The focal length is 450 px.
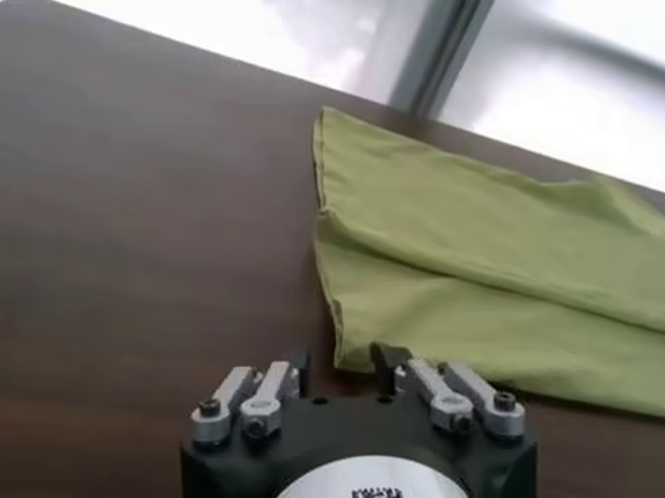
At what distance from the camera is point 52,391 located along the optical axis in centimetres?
19.8

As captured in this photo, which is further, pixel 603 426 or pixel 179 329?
pixel 603 426

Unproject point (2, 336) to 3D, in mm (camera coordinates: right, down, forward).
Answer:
(-159, 42, 209)

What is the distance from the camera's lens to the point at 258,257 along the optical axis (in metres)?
0.304

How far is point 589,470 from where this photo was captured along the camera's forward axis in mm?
256

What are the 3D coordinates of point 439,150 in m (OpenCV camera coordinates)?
(0.120, -0.110, 0.503)

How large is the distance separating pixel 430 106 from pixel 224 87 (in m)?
0.403

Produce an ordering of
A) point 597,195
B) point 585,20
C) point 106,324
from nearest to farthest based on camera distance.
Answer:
point 106,324 → point 597,195 → point 585,20

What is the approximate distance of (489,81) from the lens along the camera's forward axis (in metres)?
0.757

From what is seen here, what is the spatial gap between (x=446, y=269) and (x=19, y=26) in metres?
0.489

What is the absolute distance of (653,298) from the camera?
0.419 metres

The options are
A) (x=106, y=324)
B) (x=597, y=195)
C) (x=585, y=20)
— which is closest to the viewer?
(x=106, y=324)

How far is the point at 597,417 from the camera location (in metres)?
0.289

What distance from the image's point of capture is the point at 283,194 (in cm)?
37.0

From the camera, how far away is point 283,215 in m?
0.348

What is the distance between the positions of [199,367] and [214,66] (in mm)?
407

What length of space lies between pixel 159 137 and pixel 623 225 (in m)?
0.516

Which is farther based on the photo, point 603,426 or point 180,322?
point 603,426

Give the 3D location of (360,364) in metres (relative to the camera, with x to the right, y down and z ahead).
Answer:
(0.017, 0.071, 0.272)

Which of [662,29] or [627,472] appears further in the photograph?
[662,29]

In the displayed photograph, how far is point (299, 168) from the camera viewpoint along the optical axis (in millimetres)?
407

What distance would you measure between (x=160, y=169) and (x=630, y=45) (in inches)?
30.72

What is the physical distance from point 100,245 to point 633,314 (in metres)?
0.412
